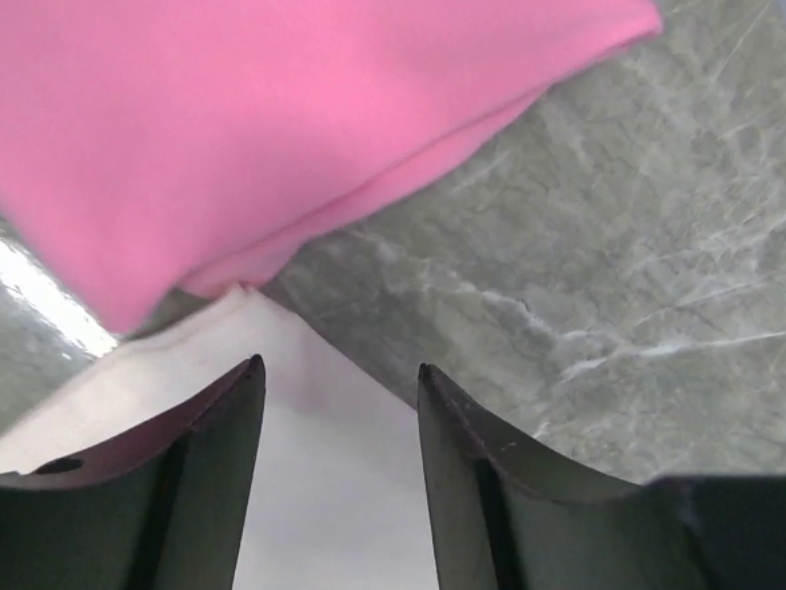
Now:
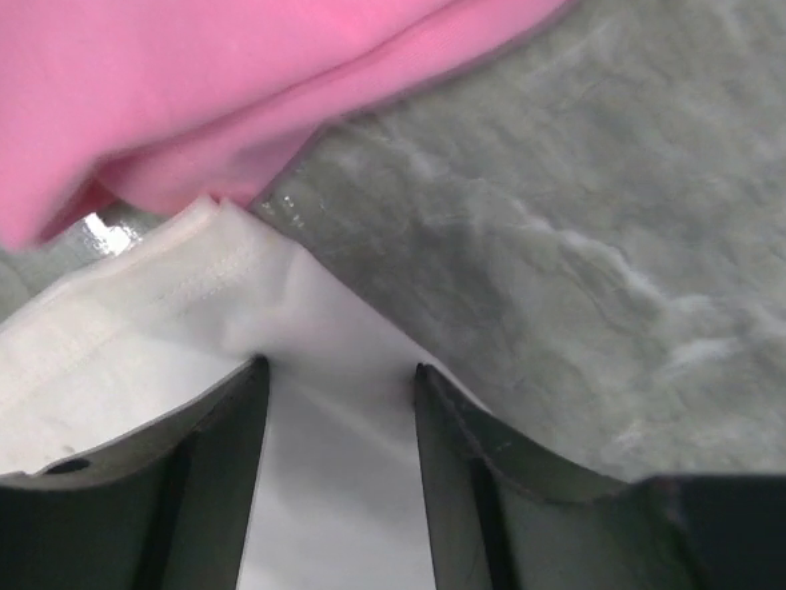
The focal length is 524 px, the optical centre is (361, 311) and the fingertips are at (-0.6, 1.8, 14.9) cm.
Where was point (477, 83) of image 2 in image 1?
[423, 195]
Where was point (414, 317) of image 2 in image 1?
[384, 358]
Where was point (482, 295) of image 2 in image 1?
[432, 339]
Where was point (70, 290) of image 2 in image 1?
[126, 355]
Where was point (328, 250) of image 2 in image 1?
[321, 314]
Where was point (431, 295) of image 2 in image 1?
[396, 342]
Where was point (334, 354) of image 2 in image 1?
[322, 393]
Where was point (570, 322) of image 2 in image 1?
[494, 354]
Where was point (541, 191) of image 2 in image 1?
[468, 265]
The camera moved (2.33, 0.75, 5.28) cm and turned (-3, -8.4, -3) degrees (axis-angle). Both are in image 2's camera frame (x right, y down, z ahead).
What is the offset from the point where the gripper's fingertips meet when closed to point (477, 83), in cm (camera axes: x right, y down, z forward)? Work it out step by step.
Match in image 1: (423, 195)
Lens distortion: small
Without the rotation = (423, 195) rotated by (3, 8.4, 3) degrees = (511, 168)
Disparity in y = 168 - 83 = 85 px
Pixels from centre = 168 - 311 = -143 px
Depth = (focal length * move down - pixels from centre * move ahead) / disparity = (524 * 0.75 - (-143) * 5.28) / 85 = (393 - (-755.04)) / 85 = 1148.04 / 85 = 13.5 cm
Right of the camera = (x - centre x) * depth / focal length = (477 - 361) * 13.5 / 524 = 3.0 cm
Down from the camera = (y - centre y) * depth / focal length = (83 - 311) * 13.5 / 524 = -5.9 cm
From the fingertips = (right, down, depth) - fingertips = (3.0, -5.9, 13.5) - (-0.6, 1.8, 14.9) = (3.6, -7.7, -1.4) cm
If I closed now, would that point be between the fingertips? no
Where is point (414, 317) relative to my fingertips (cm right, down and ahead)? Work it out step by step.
Match in image 1: (384, 358)
Lens distortion: small
Without the rotation = (384, 358) rotated by (3, 8.4, 3) degrees = (460, 334)
Disparity in x = 460 - 414 = 46 px
Pixels from centre = 460 - 361 = 99 px
Depth = (focal length * move right - pixels from centre * move ahead) / disparity = (524 * 2.33 - 99 * 5.28) / 46 = (1220.92 - 522.72) / 46 = 698.2 / 46 = 15.2 cm
Right of the camera = (x - centre x) * depth / focal length = (414 - 361) * 15.2 / 524 = 1.5 cm
Down from the camera = (y - centre y) * depth / focal length = (317 - 311) * 15.2 / 524 = 0.2 cm
From the fingertips = (right, down, depth) - fingertips = (1.5, 0.2, 15.2) - (-0.6, 1.8, 14.9) = (2.1, -1.6, 0.3) cm
If I closed now, would that point be between the fingertips? maybe
